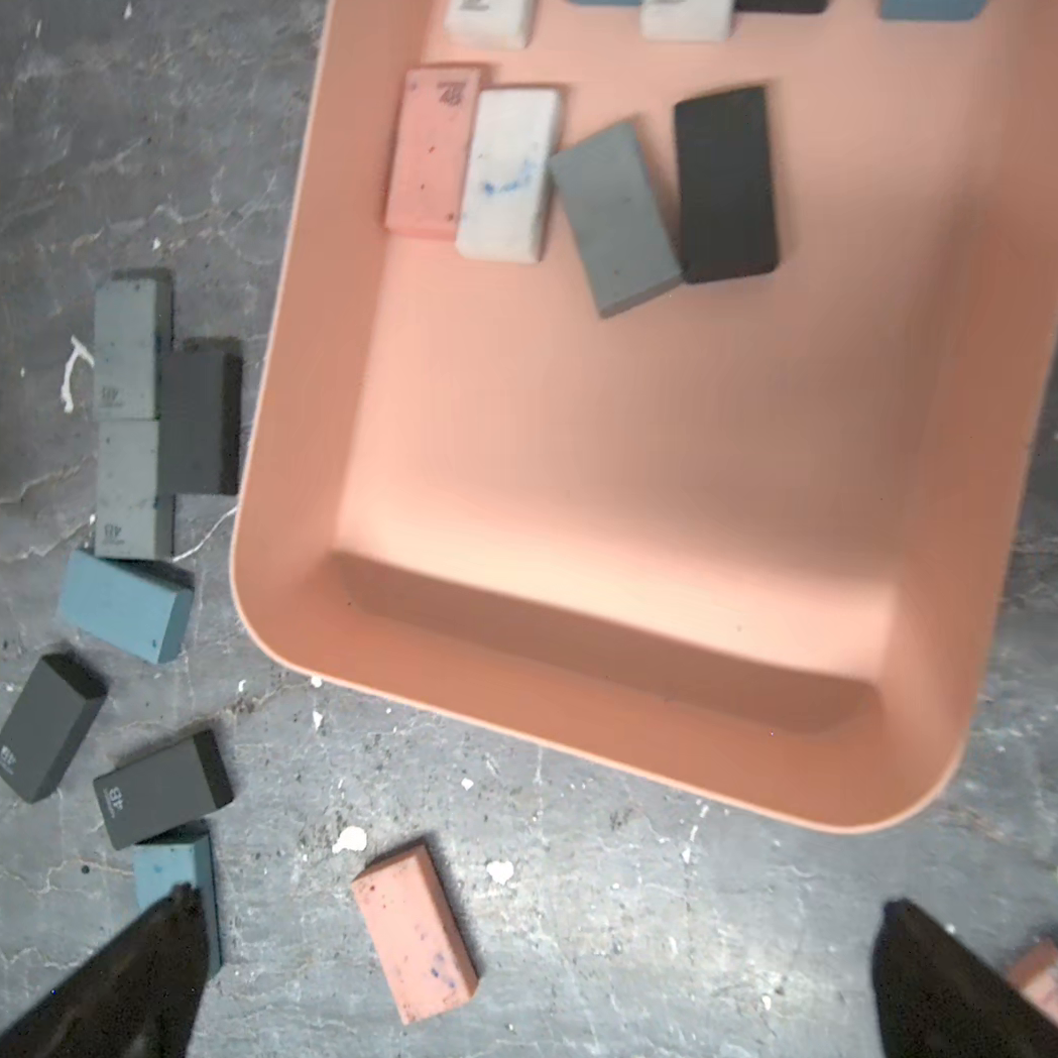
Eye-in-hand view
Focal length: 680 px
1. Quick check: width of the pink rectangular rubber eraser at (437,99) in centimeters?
2 centimetres.
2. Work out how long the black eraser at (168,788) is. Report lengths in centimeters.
5 centimetres.
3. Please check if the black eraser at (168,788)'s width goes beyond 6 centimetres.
No.
